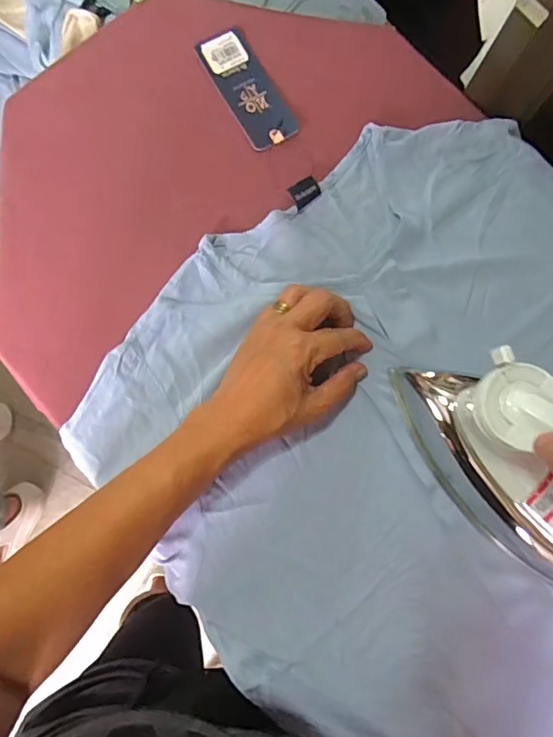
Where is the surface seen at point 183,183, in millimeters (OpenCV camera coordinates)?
(-82, -163, 451)

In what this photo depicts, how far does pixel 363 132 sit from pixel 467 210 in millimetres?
115

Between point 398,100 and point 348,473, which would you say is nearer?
point 348,473

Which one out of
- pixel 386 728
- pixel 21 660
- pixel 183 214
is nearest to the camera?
pixel 21 660

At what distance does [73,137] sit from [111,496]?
0.314 meters

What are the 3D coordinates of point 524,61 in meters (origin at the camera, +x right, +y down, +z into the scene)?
(0.200, -0.248, 0.412)

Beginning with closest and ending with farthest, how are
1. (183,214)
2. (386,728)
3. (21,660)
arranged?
(21,660), (386,728), (183,214)

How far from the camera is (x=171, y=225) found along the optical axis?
0.444m

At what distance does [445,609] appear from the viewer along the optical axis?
1.252 ft

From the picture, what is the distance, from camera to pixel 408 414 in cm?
40.6

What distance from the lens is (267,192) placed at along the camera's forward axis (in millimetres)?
448

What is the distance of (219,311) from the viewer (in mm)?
421

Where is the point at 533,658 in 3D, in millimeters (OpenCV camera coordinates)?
(192, 217, 383)

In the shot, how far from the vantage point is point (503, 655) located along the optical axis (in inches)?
15.00

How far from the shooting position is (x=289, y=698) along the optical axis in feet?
1.199

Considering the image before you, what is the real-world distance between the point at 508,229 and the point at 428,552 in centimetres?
27.9

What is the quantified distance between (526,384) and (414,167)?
0.235 meters

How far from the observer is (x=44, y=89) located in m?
0.450

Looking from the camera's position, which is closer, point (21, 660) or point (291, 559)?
point (21, 660)

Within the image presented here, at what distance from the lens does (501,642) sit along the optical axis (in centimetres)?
38.2

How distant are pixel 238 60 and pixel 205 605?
1.537 ft

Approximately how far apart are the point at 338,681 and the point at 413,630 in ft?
0.217

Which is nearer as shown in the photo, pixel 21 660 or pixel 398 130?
pixel 21 660
